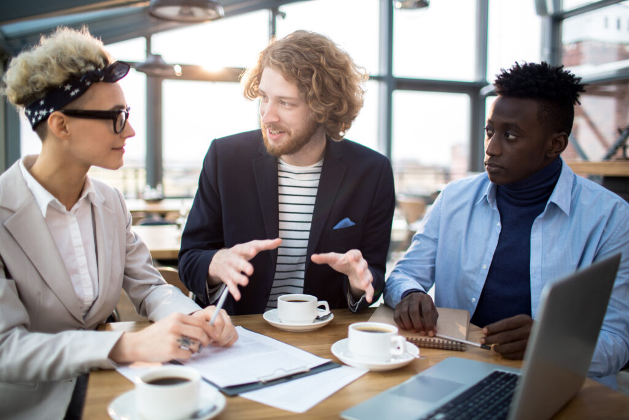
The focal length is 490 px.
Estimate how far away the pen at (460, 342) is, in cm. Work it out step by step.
Edge pixels: (435, 335), (491, 348)
Physical span parallel to the image plane ≈ 14.2 cm
Span in the image = √((491 − 435)² + (348 − 335)²) = 57 px
Depth = focal length × physical span ÷ span in the image = 490 × 14.2 ÷ 57 = 122.1 cm
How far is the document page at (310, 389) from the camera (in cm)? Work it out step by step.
Edge pixels: (254, 401), (366, 370)
Physical span parallel to the image plane ≈ 22.6 cm
Span in the image = √((366 − 254)² + (401 − 370)²) = 116 px
Depth = focal length × physical span ÷ span in the image = 490 × 22.6 ÷ 116 = 95.5 cm
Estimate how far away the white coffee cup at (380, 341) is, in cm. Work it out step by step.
Edge pixels: (347, 340), (405, 343)
Physical span parallel to the image plane ≈ 12.8 cm
Span in the image = √((405 − 347)² + (343 − 340)²) = 58 px
Depth = focal length × physical span ÷ span in the image = 490 × 12.8 ÷ 58 = 108.1 cm
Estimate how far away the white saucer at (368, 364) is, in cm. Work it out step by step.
Edge pixels: (331, 353), (419, 358)
Physical span parallel to the image plane ≈ 19.7 cm
Span in the image = √((419 − 331)² + (358 − 353)²) = 88 px
Depth = focal length × physical span ÷ span in the image = 490 × 19.7 ÷ 88 = 109.7 cm
